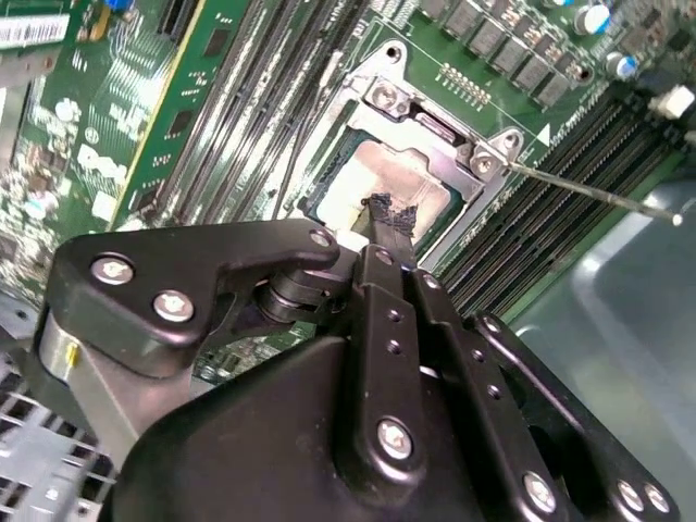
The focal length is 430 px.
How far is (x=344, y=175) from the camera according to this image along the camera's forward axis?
0.167 m

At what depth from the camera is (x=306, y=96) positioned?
0.516 feet

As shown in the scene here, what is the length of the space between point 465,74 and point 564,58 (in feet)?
0.113

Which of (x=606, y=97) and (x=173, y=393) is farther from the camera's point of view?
(x=606, y=97)

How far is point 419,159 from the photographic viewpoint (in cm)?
16.3

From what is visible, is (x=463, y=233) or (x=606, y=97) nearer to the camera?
(x=606, y=97)

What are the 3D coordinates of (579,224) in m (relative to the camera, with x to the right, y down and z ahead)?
(0.098, -0.014, 0.180)

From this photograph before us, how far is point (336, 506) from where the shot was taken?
0.057 m

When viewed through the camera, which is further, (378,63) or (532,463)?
(378,63)

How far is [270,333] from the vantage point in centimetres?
10.8

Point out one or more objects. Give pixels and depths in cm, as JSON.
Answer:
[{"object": "cpu", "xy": [408, 171], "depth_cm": 16.5}]

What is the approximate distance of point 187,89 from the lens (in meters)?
0.138

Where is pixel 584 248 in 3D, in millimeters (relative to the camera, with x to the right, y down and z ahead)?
(105, -5, 188)

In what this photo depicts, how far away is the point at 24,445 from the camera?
0.731ft

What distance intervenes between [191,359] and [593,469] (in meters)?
0.078

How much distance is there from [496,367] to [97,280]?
0.262ft

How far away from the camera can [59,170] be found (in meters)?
0.174
